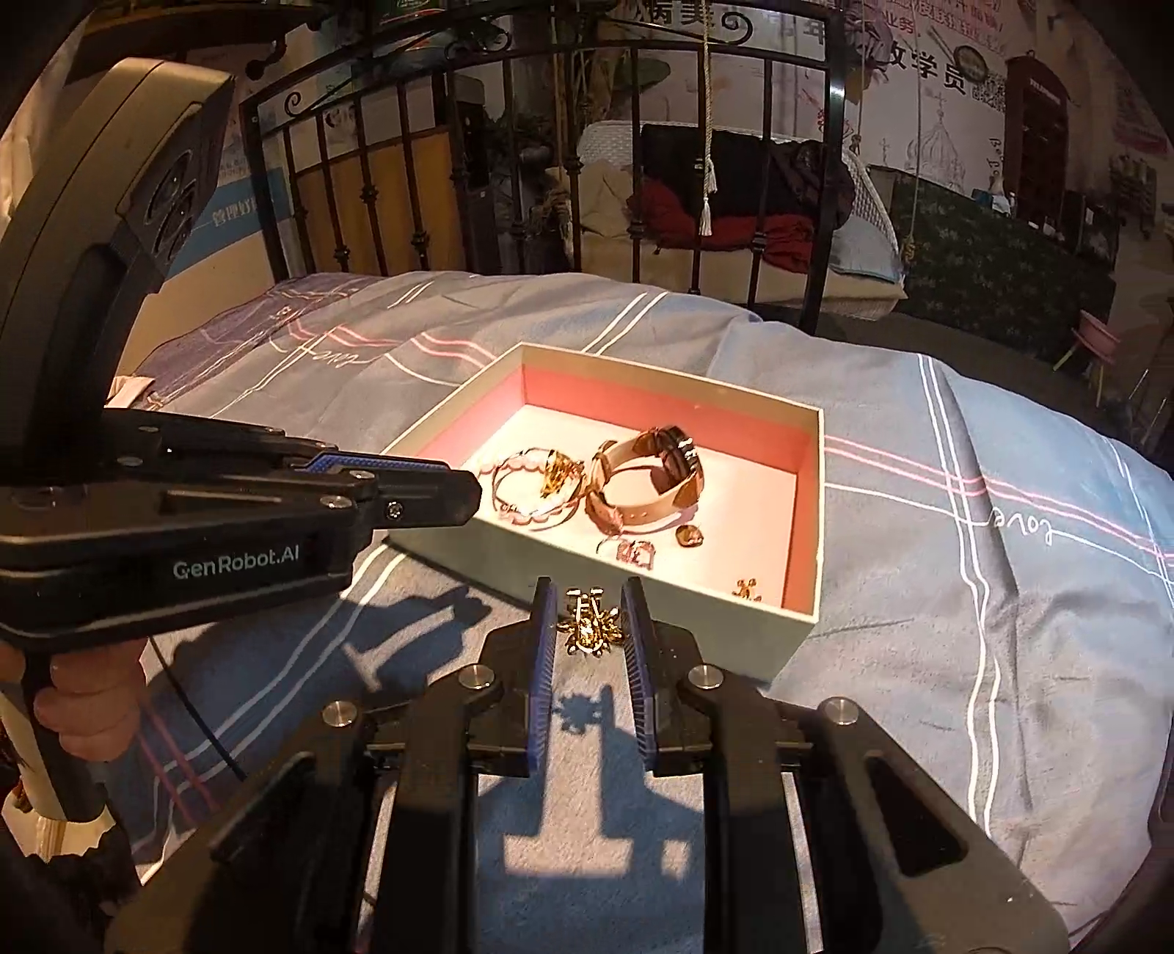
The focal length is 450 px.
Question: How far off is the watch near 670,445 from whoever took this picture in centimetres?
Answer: That's 23.3cm.

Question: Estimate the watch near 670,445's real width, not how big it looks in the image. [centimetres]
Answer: 6.1cm or so.

